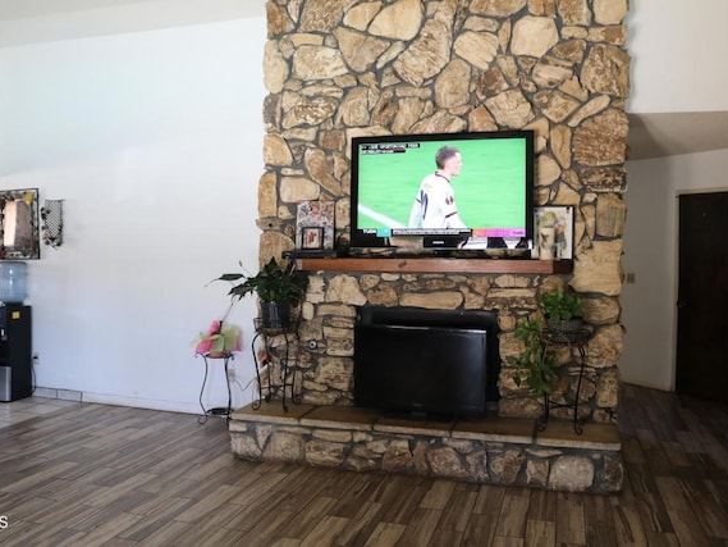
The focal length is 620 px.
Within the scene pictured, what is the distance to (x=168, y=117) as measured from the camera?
505 cm

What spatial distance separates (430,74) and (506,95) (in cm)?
50

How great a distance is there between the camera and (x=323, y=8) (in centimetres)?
419

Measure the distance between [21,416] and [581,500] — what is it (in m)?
4.24

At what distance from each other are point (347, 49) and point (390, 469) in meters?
2.72

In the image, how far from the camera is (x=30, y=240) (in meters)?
5.65

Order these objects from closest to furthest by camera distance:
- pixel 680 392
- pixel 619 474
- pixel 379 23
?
pixel 619 474
pixel 379 23
pixel 680 392

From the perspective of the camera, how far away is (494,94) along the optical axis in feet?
12.8

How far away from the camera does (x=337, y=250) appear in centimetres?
414

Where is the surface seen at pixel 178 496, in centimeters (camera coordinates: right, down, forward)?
(-101, 121, 337)

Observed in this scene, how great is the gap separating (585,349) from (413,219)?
1.32 meters

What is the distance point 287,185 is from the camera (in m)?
4.30

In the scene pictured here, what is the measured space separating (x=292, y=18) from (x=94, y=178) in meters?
2.33

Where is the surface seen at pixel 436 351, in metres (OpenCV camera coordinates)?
(0.45, 0.48, 3.84)

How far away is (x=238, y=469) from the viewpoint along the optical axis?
3796 mm

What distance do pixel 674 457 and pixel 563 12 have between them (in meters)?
2.93

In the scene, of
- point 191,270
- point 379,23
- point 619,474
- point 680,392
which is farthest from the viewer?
point 680,392

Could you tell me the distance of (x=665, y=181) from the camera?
5987 millimetres

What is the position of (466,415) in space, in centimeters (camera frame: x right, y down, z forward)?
(63, 87, 382)

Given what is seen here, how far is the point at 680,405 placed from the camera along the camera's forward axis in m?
5.50

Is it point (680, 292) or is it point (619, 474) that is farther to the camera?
point (680, 292)

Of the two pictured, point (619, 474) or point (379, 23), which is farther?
point (379, 23)
